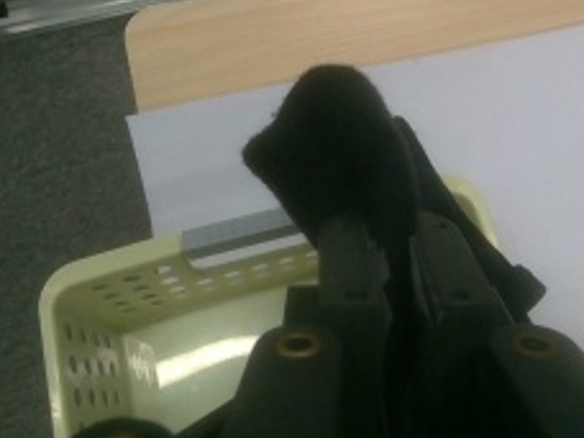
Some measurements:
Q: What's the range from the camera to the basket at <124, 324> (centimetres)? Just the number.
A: 32.1
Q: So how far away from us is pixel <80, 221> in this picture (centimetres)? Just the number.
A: 107.6
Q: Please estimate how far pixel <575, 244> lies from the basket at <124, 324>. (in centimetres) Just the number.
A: 28.0
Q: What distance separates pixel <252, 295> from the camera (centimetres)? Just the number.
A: 33.6
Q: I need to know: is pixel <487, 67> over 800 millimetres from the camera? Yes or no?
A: No.
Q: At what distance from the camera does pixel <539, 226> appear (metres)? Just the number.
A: 0.347
